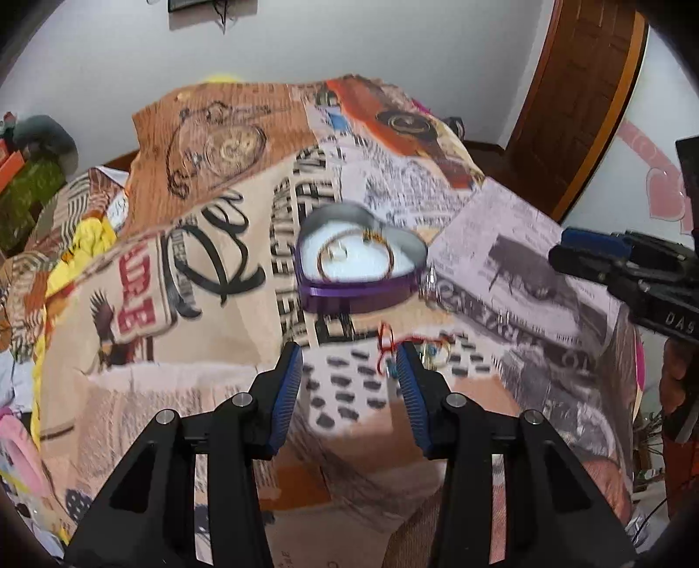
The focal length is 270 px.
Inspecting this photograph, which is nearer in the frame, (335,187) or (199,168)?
(335,187)

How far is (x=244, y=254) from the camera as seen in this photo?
234mm

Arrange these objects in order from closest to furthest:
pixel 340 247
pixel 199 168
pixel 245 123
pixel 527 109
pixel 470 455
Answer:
pixel 470 455 < pixel 340 247 < pixel 199 168 < pixel 245 123 < pixel 527 109

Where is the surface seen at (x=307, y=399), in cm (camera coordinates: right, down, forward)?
(-2.5, 6.8, 14.3)

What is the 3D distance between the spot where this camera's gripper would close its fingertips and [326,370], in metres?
0.034

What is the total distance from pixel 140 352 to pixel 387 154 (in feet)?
1.428

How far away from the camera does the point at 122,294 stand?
0.180 m

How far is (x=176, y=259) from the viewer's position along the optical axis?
208 mm

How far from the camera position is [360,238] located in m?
0.213

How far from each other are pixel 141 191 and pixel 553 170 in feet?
7.185

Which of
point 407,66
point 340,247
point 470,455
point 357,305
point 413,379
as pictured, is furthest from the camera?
point 407,66

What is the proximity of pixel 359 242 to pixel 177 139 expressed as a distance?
1.505 feet

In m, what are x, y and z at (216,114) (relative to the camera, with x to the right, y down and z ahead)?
(-0.280, -0.348, 0.428)

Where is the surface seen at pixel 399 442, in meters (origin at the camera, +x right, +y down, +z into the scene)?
(0.025, 0.083, 0.120)

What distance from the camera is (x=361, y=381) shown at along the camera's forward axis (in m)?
0.150

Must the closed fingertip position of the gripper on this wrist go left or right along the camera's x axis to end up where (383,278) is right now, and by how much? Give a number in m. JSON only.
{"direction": "right", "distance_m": 0.021}

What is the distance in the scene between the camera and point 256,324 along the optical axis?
0.190 metres

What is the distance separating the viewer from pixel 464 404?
2.71 inches

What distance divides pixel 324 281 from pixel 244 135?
452 mm

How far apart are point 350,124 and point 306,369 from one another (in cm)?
55.3

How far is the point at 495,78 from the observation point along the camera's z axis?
50.01 inches

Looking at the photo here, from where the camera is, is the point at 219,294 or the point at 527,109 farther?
the point at 527,109

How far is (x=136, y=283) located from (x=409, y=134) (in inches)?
24.47

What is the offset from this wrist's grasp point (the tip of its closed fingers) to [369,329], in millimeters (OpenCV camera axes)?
(13, -3, 49)

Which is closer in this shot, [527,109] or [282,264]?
[282,264]

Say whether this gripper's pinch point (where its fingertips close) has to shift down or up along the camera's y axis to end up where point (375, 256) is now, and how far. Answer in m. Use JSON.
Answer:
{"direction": "up", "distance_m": 0.053}

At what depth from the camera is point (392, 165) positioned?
1.067 ft
